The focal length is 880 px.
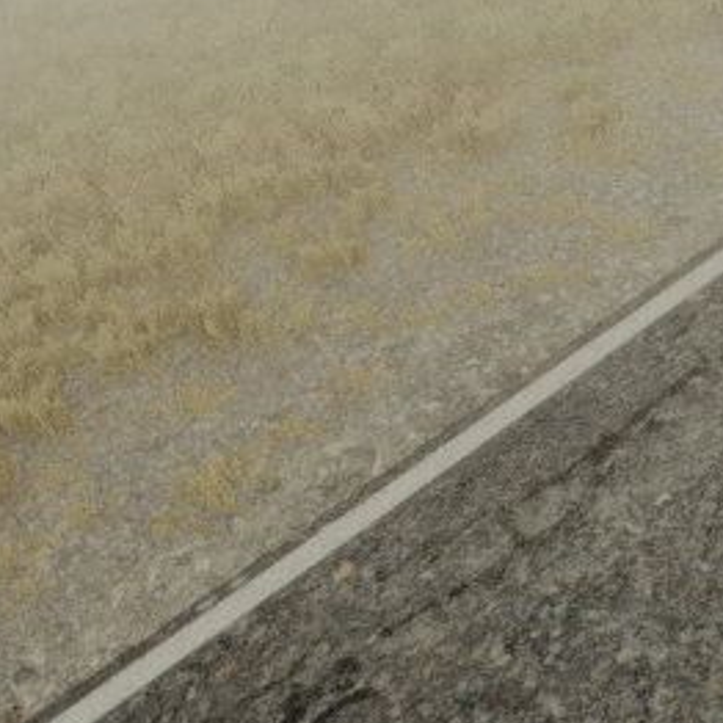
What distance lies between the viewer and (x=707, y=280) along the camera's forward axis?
607cm

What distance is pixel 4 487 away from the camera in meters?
6.15

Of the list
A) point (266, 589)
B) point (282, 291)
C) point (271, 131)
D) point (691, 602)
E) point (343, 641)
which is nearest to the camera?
point (691, 602)

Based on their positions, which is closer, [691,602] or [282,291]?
[691,602]

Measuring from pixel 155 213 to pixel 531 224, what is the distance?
11.6 feet

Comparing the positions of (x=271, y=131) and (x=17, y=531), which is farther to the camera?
(x=271, y=131)

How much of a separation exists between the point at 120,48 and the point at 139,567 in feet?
30.4

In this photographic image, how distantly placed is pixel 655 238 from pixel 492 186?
1602 mm

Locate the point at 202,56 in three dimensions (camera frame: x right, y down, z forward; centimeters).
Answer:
(-229, -442, 1207)

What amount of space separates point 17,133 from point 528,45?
22.3 ft

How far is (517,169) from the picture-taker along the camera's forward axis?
7.87m

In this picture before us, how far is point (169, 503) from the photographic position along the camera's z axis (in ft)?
19.4

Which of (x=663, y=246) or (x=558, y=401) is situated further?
(x=663, y=246)

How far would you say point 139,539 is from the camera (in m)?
5.75

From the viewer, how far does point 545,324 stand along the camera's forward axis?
6.31 meters

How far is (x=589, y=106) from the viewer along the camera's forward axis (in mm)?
7846

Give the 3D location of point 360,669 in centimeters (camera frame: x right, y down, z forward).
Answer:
(-2, 142, 461)

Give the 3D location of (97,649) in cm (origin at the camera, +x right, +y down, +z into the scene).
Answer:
(-147, 153, 522)

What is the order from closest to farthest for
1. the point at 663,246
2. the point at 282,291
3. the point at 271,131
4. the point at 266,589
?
the point at 266,589
the point at 663,246
the point at 282,291
the point at 271,131

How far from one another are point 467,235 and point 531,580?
3.34 m

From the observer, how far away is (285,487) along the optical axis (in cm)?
576

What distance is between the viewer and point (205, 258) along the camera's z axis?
787cm

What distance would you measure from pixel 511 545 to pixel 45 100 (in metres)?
8.73
